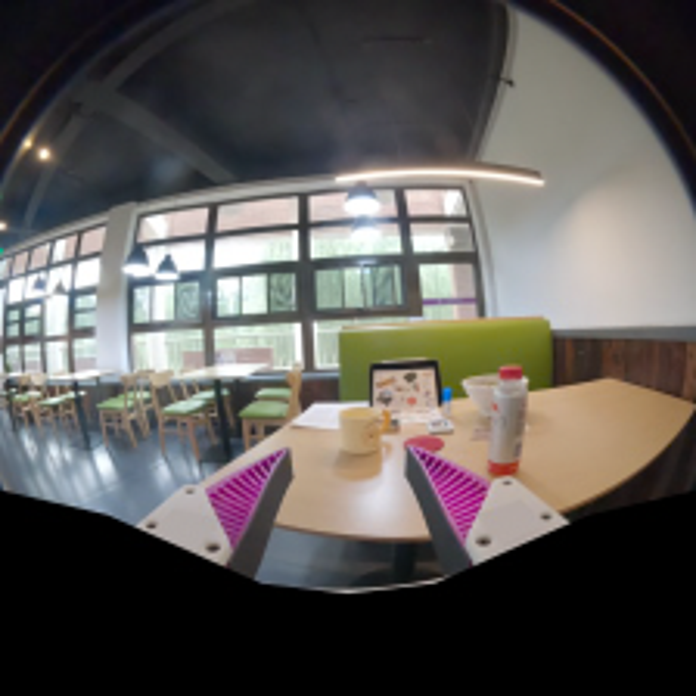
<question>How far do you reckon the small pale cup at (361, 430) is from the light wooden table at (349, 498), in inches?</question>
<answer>~6.6 in</answer>
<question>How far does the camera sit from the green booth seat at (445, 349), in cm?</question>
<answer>~134.7 cm</answer>
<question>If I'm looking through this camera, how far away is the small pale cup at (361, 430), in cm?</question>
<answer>~50.1 cm</answer>
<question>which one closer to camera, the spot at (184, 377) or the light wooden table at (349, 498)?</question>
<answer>the light wooden table at (349, 498)</answer>
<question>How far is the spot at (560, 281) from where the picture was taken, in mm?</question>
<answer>~1266 mm</answer>
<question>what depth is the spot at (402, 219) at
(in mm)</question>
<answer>~3051 mm</answer>
